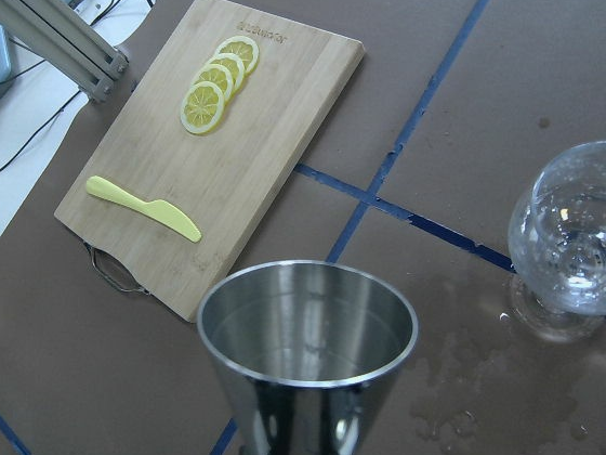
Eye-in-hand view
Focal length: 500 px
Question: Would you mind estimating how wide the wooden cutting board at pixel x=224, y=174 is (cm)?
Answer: About 32.4 cm across.

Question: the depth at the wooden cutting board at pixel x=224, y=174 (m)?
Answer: The wooden cutting board at pixel x=224, y=174 sits about 0.526 m away.

